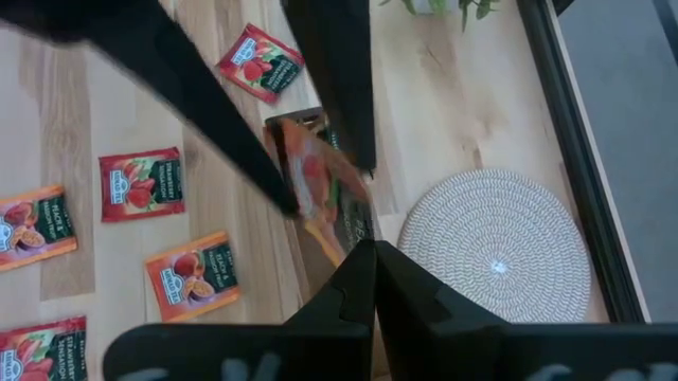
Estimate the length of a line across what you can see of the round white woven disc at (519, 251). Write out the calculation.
Real span ≈ 19.1 cm
Edge pixels: (425, 195), (588, 292)
Span in the image = √((588 − 425)² + (292 − 195)²) = 190 px
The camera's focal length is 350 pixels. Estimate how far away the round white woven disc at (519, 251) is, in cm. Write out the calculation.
Distance = focal length × real span ÷ span in the image = 350 × 19.1 ÷ 190 = 35.2 cm
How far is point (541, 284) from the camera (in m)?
0.341
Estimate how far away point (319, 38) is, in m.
0.083
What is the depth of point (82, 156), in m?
0.330
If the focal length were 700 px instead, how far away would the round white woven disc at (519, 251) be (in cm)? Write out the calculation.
Distance = focal length × real span ÷ span in the image = 700 × 19.1 ÷ 190 = 70.4 cm
